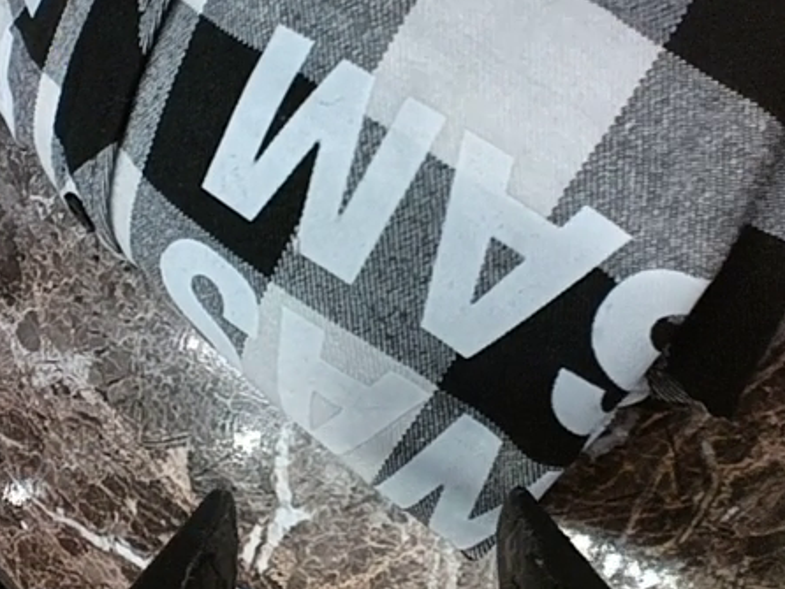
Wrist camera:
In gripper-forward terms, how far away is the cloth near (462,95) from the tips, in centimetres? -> 3.6 centimetres
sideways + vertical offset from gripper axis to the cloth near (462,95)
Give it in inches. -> right by 0.6 inches, up by 2.4 inches
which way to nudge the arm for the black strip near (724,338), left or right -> right
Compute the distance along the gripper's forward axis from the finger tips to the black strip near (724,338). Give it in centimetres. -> 1.4 centimetres
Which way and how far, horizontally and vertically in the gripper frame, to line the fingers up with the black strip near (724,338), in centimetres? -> right by 6.5 centimetres, up by 2.5 centimetres
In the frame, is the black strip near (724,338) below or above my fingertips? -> above
